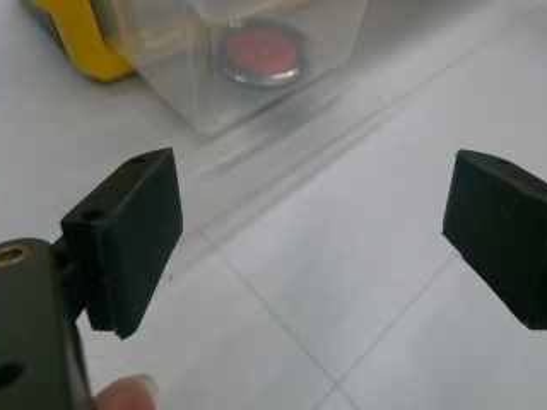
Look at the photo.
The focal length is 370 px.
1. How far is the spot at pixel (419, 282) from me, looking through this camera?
About 17.4 cm.
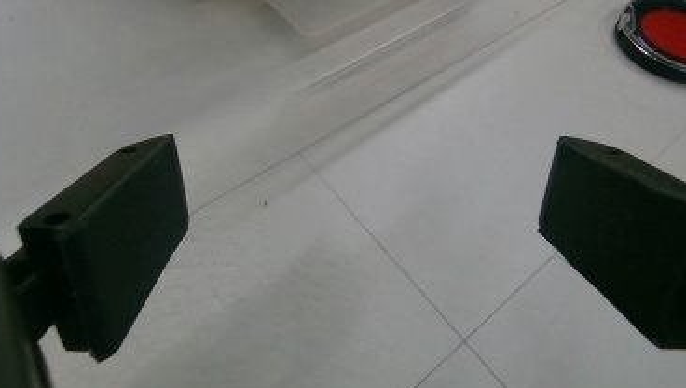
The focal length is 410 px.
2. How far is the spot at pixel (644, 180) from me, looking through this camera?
About 6.9 cm.
